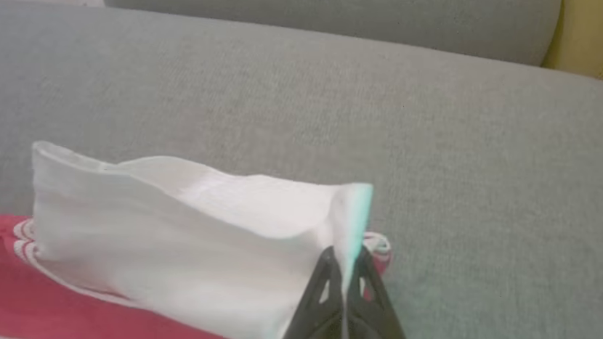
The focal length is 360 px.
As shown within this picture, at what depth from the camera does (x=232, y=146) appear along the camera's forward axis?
9.19 inches

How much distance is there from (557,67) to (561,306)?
1.169 feet

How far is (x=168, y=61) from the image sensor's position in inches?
11.08

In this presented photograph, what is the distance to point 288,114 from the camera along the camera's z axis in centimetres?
24.7

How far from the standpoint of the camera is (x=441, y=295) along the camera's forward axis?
174 mm

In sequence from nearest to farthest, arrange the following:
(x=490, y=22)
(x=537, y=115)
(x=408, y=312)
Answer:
(x=408, y=312) → (x=537, y=115) → (x=490, y=22)

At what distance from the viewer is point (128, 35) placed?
11.91 inches

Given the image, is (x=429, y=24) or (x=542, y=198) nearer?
(x=542, y=198)

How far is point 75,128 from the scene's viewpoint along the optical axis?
9.77 inches

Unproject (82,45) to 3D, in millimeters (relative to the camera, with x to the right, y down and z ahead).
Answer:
(-162, -91, 299)

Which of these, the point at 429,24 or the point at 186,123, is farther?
the point at 429,24

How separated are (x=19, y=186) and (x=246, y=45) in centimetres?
17.4

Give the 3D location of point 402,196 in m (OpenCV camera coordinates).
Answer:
(0.060, 0.016, 0.208)

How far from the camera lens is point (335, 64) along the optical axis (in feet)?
0.903

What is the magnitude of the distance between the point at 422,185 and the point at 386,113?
0.195ft

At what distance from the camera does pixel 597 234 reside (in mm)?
189

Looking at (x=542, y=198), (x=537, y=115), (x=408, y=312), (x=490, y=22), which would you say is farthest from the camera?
(x=490, y=22)

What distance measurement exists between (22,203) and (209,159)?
0.108 meters

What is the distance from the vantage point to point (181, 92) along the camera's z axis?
262mm

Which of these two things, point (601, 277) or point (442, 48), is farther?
point (442, 48)

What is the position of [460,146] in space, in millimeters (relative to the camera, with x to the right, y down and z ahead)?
(103, -15, 228)

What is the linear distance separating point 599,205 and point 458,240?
97 millimetres

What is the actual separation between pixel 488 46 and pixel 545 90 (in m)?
0.190
